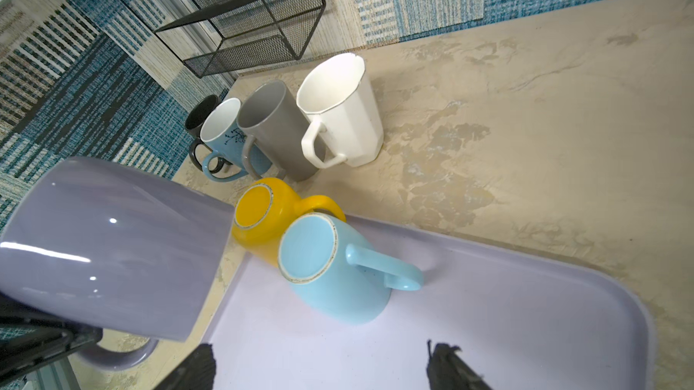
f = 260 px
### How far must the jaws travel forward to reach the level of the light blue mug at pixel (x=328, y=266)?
Roughly 9.3 centimetres ahead of the tips.

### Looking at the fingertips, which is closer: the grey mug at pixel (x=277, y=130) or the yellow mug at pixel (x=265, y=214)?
closer: the yellow mug

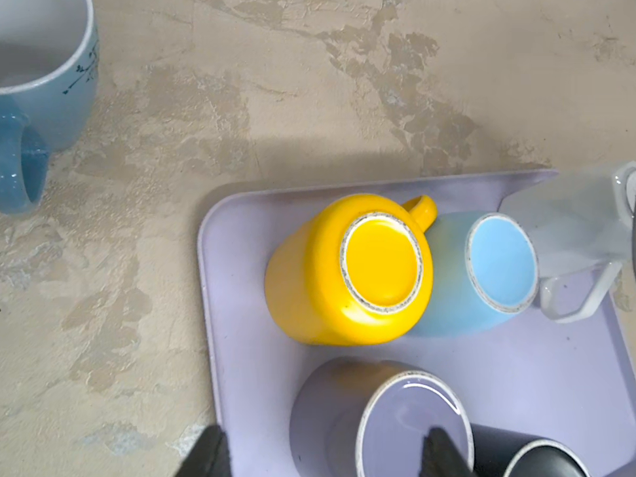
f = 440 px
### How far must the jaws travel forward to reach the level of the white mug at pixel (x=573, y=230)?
Roughly 22.7 centimetres ahead of the tips.

